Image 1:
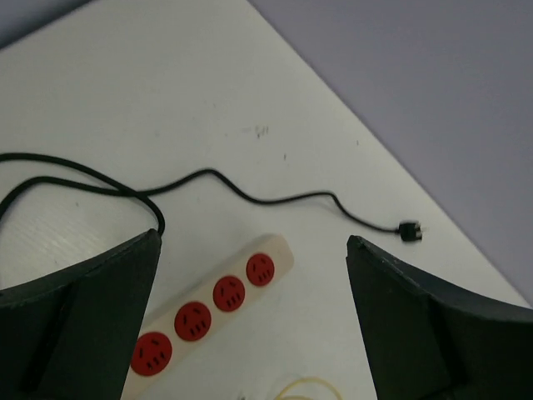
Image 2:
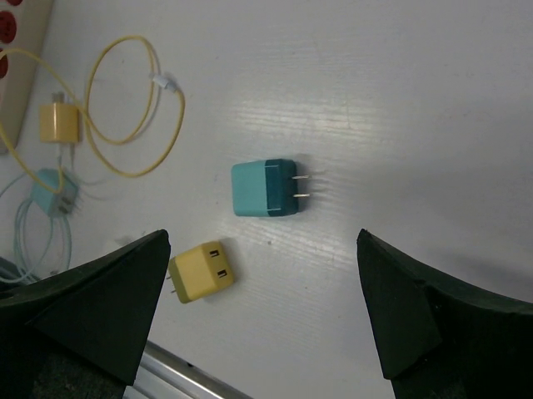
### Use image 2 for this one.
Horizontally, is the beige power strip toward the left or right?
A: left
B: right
A

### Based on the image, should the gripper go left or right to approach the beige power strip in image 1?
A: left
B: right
A

